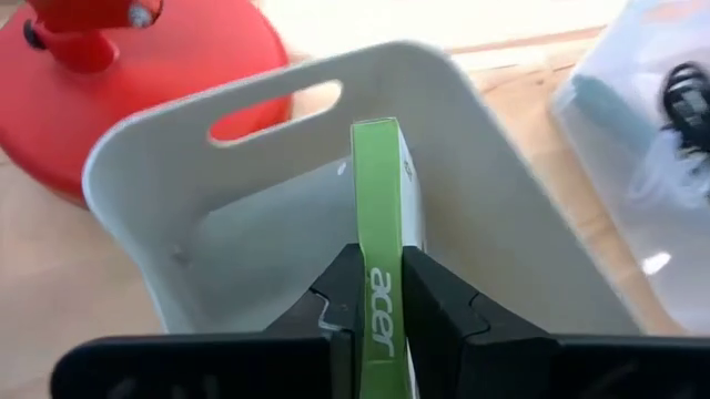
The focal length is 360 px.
Q: How far to the left or right of where the gripper is pointing is the open grey bin located at (232, 226) in inches? A rough figure will do.
A: 3 inches to the left
Q: Given the gripper's current pointing direction, how far ahead of the fingertips is the open grey bin located at (232, 226) in inches? A rough figure will do.
A: 3 inches
Q: I need to know whether the thin green-edged card located at (377, 211) is less than 0.35 inches from the hand's fingertips. Return a boolean.
A: False
